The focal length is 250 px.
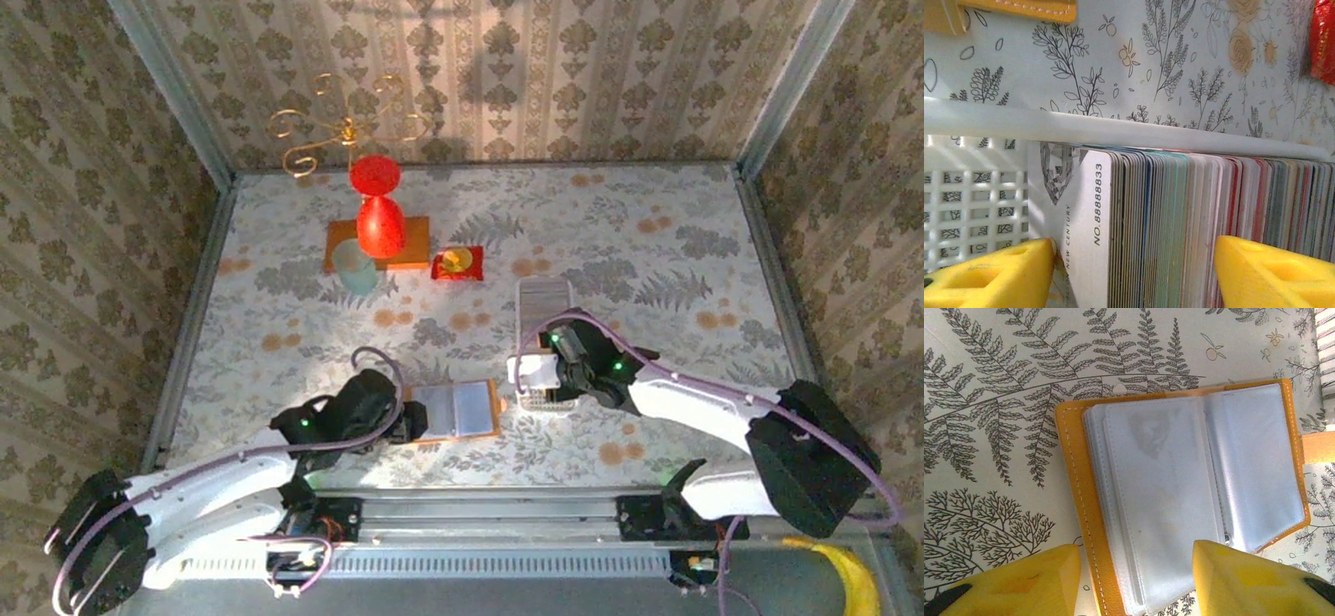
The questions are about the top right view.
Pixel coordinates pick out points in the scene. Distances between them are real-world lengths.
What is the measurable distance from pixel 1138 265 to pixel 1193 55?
0.130 m

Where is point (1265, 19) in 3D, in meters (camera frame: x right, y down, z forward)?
(0.102, -0.102, 0.190)

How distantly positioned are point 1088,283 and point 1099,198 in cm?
2.7

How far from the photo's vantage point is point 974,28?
0.094 meters

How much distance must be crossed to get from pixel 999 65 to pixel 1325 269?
12.8cm

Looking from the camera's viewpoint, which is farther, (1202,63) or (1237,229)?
(1202,63)

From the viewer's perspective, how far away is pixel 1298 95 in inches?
9.07

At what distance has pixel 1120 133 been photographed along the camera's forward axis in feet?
0.289

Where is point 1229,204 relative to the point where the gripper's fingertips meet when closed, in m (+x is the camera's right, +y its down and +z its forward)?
(0.036, -0.016, 0.001)

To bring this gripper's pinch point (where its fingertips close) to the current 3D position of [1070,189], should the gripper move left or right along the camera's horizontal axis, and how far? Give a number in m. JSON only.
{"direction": "left", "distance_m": 0.021}

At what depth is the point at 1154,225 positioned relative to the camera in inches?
3.09

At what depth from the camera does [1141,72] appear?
13.6 cm

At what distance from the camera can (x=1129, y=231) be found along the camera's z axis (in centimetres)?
7.3

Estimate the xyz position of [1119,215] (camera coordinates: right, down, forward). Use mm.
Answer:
(-3, 18, 71)

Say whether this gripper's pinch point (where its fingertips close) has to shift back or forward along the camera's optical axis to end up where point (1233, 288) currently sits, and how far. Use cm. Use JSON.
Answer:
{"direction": "back", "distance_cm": 2.0}

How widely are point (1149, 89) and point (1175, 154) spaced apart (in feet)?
0.216

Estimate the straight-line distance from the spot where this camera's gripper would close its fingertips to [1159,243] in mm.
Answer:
17

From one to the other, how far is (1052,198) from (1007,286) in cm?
3.6

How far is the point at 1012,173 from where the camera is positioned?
0.105 m

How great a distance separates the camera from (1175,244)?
84 millimetres

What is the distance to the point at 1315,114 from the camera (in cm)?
25.3

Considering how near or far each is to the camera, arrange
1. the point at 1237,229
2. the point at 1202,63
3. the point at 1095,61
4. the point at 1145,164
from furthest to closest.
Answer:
1. the point at 1202,63
2. the point at 1095,61
3. the point at 1237,229
4. the point at 1145,164

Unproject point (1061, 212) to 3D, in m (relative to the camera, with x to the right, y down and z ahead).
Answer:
(-0.025, 0.021, 0.088)

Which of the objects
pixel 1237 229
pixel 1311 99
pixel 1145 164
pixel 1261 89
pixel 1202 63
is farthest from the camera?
pixel 1311 99

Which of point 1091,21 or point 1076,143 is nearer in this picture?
point 1076,143

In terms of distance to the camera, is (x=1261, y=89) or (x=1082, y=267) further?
(x=1261, y=89)

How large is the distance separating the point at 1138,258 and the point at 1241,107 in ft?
0.497
